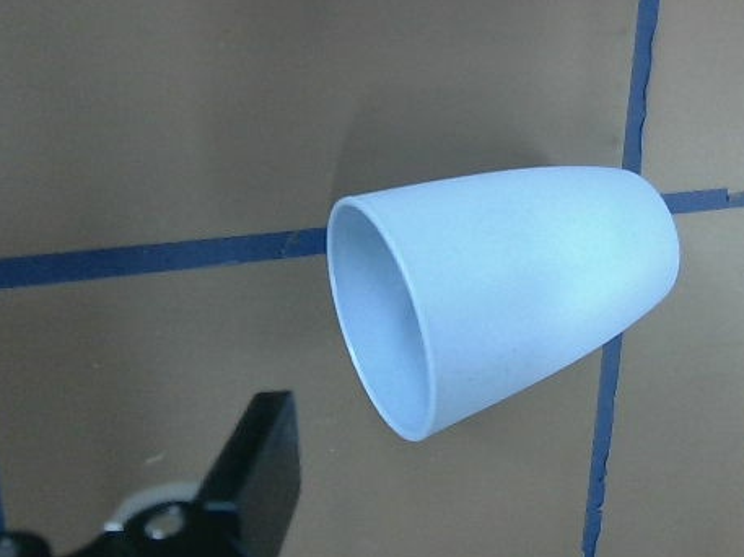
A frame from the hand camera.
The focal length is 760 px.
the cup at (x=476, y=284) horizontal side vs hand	left
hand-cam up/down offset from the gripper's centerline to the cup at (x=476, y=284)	up 10 mm
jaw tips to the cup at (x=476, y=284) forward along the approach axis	58 mm
